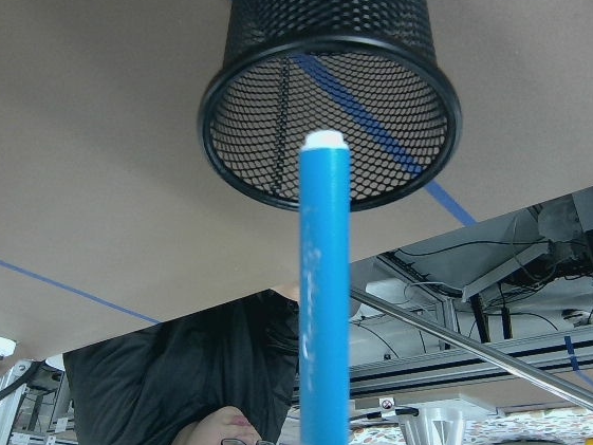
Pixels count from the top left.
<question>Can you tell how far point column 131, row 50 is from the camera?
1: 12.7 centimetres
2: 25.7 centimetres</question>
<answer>2</answer>
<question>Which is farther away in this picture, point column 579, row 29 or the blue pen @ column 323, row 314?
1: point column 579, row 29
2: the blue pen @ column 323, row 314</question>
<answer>1</answer>
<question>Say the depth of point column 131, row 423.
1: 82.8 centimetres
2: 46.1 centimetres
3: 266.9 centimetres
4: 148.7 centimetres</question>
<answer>1</answer>
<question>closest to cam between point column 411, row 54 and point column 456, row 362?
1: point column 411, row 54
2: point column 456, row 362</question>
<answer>1</answer>
